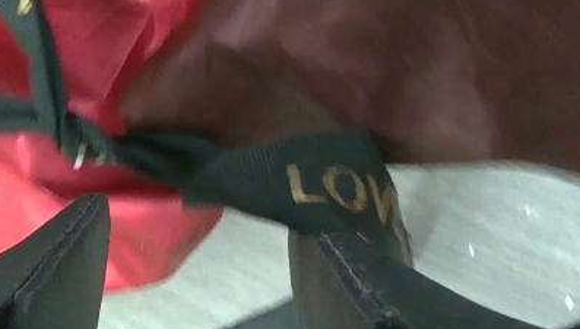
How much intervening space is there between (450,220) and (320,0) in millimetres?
119

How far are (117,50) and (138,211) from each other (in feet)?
0.155

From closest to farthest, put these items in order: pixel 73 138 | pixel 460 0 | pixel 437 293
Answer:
pixel 437 293 → pixel 460 0 → pixel 73 138

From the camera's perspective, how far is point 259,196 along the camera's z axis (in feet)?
0.434

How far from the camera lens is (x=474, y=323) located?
3.08 inches

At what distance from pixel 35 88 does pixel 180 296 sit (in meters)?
0.124

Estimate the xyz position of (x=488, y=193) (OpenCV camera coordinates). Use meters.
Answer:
(0.065, 0.009, 0.219)

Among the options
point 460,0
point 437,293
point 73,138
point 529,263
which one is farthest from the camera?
point 529,263

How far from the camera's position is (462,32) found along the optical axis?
0.408 feet

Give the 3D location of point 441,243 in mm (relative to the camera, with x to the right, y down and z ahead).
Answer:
(51, 27, 226)

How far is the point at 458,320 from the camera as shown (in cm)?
7.9

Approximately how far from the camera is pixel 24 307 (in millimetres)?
80

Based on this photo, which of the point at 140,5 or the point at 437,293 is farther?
the point at 140,5

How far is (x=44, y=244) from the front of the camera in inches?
4.14

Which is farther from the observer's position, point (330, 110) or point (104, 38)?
point (104, 38)

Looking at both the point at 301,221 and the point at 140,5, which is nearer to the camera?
the point at 301,221

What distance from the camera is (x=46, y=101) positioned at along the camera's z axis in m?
0.151

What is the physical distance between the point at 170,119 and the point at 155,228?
49 mm

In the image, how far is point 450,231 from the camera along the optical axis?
225 mm

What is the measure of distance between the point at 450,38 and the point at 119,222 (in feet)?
0.352

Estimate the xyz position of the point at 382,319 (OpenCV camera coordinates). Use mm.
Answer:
(11, 19, 80)

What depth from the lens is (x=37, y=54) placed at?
0.149 metres
